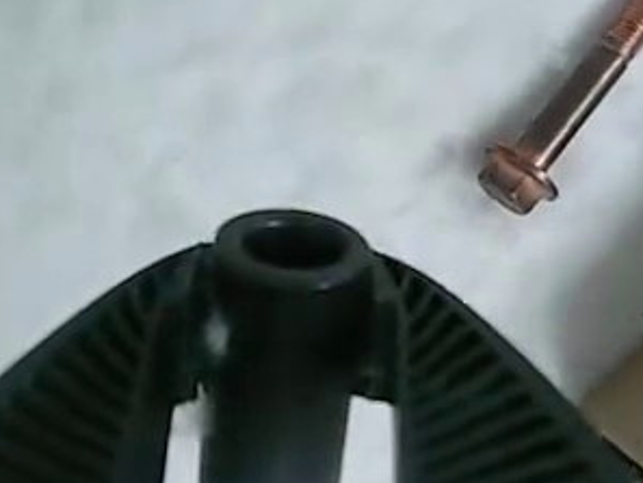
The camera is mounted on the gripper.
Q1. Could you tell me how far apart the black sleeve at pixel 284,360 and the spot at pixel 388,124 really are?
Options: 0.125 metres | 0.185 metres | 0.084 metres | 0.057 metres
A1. 0.125 metres

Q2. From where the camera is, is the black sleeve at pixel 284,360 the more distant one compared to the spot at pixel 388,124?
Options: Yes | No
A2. No

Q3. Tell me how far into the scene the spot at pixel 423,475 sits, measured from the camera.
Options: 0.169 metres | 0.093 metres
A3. 0.093 metres

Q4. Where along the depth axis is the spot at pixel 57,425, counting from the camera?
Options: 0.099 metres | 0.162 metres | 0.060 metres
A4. 0.099 metres

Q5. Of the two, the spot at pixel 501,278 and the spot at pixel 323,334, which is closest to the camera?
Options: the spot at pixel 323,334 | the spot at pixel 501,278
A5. the spot at pixel 323,334

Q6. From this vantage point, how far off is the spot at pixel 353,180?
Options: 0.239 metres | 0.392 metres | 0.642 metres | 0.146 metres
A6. 0.239 metres

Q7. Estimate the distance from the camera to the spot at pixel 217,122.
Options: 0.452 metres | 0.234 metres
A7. 0.234 metres

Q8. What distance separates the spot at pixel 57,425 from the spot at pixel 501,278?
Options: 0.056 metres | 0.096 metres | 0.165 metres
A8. 0.165 metres

